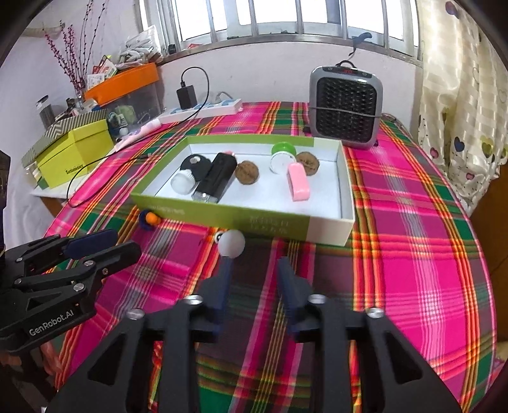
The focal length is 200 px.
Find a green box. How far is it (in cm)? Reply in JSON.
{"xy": [304, 227], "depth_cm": 15.9}
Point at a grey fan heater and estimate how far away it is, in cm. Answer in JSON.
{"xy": [346, 96], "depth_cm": 22.5}
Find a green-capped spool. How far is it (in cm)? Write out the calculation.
Location: (283, 146)
Endpoints: (272, 147), (295, 149)
Apparent size = √((295 - 272)² + (149 - 147)²) = 23 px
True size ≈ 3.0 cm
Distance from the camera = focal length · true size / apparent size = 200 · 3.0 / 23 = 26.1 cm
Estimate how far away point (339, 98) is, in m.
0.231
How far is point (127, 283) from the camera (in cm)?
15.9
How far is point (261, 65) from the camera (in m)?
0.482
